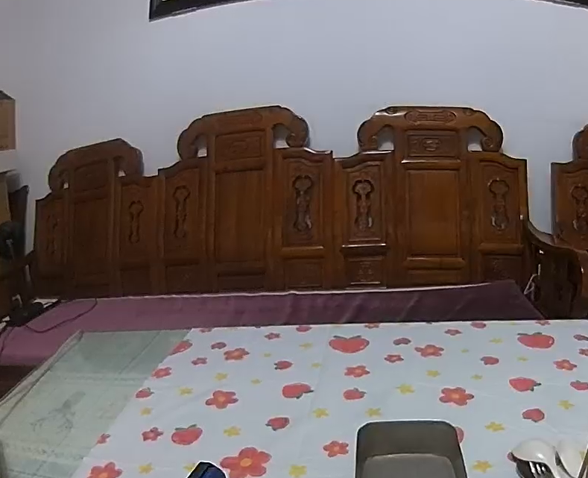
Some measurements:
Q1. The spot at 361,87 vs the spot at 459,301: is the first one farther from the camera?
A1. Yes.

Q2. I'd like to know the distance between the spot at 459,301 and the spot at 506,249.
A2. 0.3 m.

Q3. What's the range from the camera to the spot at 506,249?
A3. 1.5 m.

Q4. Please tell me the depth of the spot at 384,68 as seen from the camera.
A4. 1.6 m.

Q5. What's the camera depth reading for the spot at 263,159?
A5. 1.7 m.

Q6. Can you estimate how far the spot at 367,124 is from the spot at 263,159?
A6. 0.4 m.

Q7. What's the depth to the spot at 240,205?
A7. 1.7 m.

